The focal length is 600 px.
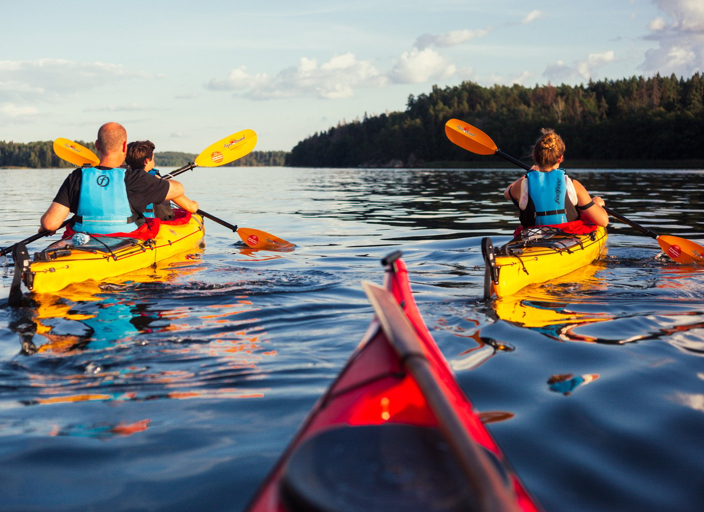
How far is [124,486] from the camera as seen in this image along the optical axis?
7.43ft

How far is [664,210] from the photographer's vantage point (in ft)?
44.4

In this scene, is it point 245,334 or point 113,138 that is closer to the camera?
point 245,334

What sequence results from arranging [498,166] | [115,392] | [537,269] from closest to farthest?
[115,392] < [537,269] < [498,166]

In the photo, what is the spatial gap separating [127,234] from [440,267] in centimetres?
364

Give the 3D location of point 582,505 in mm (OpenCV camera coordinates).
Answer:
(821, 887, 2152)

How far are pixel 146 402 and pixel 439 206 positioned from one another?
14243 millimetres

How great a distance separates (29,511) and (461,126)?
24.6 feet

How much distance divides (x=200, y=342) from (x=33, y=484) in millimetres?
1805

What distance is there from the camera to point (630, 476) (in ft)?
7.70

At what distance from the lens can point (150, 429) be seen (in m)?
2.74

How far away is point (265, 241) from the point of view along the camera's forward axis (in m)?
9.08

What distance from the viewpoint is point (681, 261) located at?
24.0 ft

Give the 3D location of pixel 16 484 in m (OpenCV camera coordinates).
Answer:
(-1.26, 0.86, 2.27)

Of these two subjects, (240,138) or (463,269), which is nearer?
(463,269)

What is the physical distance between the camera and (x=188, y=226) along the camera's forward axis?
8398 millimetres

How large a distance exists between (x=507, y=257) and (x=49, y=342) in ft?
12.4

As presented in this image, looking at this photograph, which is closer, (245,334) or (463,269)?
(245,334)

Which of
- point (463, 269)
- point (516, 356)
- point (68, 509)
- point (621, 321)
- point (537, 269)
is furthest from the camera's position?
point (463, 269)

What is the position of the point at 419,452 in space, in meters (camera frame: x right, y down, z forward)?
(0.20, 0.58, 1.78)

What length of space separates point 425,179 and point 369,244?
2873 cm

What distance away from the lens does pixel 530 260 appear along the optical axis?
5.72 m

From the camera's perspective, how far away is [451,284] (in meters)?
6.24
